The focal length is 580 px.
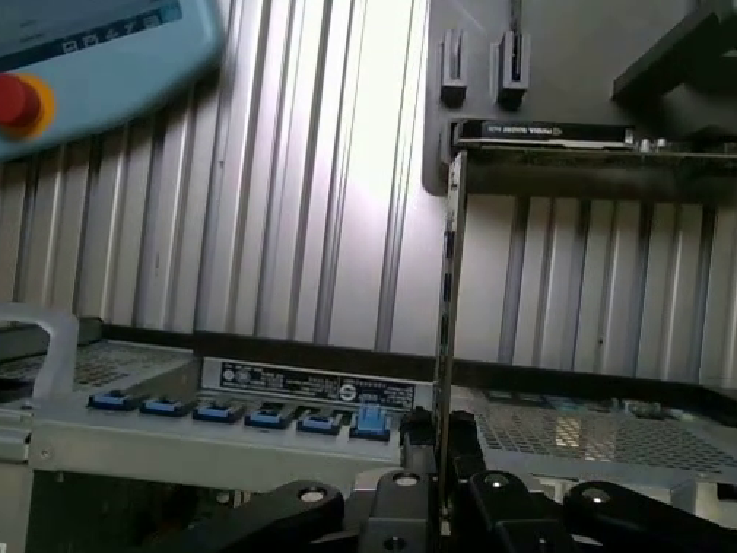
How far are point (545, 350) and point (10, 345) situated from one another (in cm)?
29.6

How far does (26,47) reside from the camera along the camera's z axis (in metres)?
0.34

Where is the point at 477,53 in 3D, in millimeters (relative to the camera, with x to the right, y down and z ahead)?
(69, -140, 354)

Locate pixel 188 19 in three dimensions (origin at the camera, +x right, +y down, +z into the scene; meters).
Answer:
(-0.104, -0.150, 0.335)

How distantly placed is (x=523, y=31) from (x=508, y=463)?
270 mm

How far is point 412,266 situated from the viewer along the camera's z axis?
0.36 m

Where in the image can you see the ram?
(444, 291)

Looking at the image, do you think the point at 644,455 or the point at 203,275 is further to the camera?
the point at 203,275

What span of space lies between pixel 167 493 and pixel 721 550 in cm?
31.8

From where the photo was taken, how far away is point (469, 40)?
35.4cm

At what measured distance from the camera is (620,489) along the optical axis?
0.346ft

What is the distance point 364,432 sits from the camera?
0.726 ft

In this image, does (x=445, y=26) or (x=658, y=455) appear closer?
(x=658, y=455)

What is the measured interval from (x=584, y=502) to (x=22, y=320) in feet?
0.74

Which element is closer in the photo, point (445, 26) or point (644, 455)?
point (644, 455)

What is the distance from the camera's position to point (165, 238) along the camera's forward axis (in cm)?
37.2

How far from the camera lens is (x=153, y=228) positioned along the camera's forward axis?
0.37 m

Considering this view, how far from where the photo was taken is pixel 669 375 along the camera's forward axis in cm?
35.4
